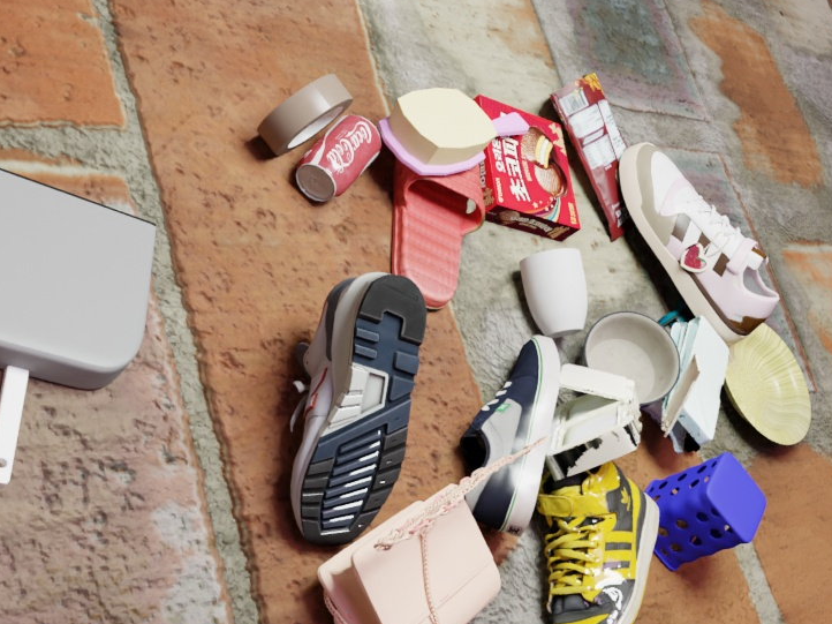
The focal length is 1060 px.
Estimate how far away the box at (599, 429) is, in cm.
108.3
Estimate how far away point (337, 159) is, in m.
1.041
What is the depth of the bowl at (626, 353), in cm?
122.1
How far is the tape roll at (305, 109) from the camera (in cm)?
103.3
